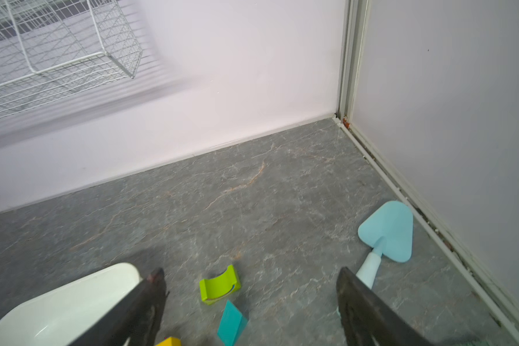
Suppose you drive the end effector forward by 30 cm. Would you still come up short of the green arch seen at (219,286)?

No.

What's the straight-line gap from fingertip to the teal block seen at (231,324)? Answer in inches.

9.0 in.

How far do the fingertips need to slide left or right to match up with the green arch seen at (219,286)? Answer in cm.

Left 4.9 cm.

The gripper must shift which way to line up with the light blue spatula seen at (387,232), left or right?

Right.

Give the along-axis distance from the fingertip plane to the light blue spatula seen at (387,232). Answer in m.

0.180 m.

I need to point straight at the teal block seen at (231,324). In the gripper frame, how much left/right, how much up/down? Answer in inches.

Left 1.0 in, down 8.3 in.

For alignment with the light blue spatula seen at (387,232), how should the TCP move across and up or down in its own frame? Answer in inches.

Right 8.8 in, down 5.5 in.

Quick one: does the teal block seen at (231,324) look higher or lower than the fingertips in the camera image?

Lower.

